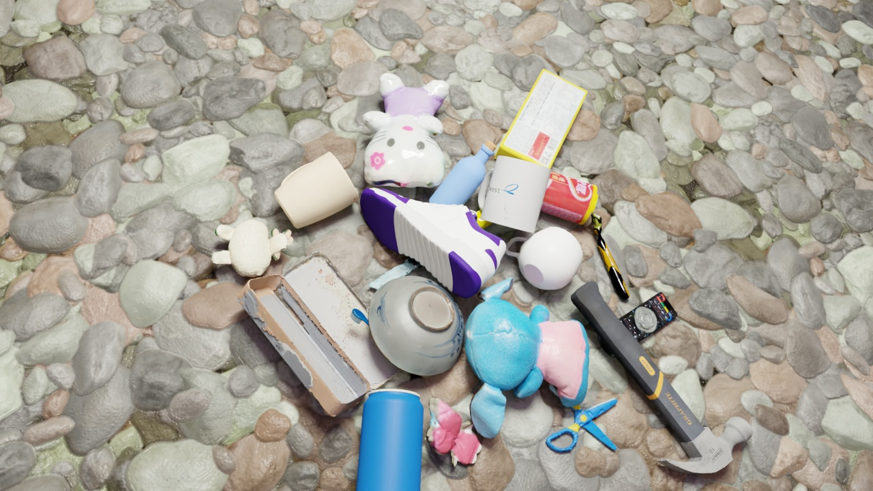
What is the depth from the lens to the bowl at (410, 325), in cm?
86.2
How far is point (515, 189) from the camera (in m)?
0.904
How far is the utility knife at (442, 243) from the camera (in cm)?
95.4
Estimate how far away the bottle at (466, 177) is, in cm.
96.1
